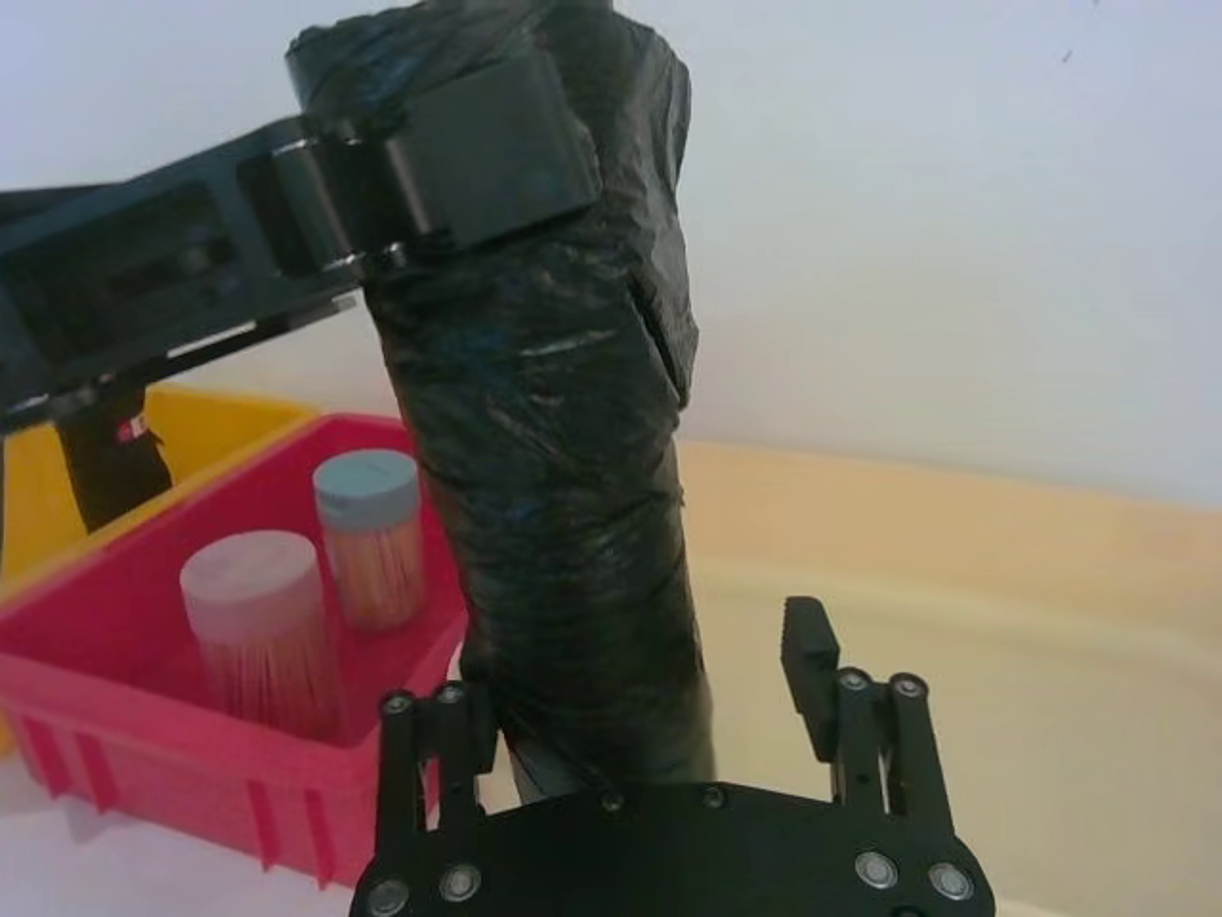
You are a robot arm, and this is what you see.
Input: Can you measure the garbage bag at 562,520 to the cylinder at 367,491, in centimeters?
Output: 23.8 cm
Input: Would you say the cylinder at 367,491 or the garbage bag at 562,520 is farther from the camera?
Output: the cylinder
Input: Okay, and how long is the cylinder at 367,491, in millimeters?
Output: 91 mm
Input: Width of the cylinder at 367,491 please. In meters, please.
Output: 0.043 m
